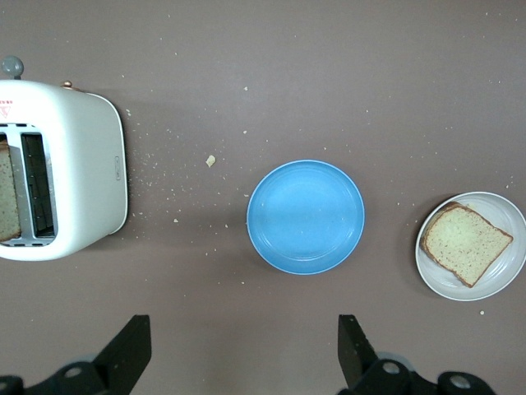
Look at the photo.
Q: At what distance from the camera does the blue plate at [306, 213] appear? A rough figure will do.
A: Roughly 22 in
Q: Looking at this frame, how far are the fingertips from the toaster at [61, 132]? A rough figure will do.
A: Roughly 13 in
Q: Before approaching the blue plate, how far must I move horizontally and vertically to be lined up? A rough figure will do.
A: 3 in right, 0 in up
